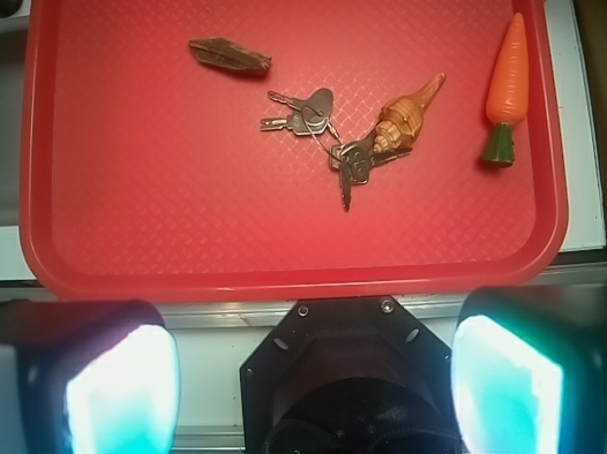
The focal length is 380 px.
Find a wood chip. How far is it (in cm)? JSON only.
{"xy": [229, 55], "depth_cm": 29.3}
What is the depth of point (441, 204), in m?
0.292
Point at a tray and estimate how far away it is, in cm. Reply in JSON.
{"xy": [184, 199], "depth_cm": 29.9}
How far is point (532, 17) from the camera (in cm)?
29.0
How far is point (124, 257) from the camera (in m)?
0.296
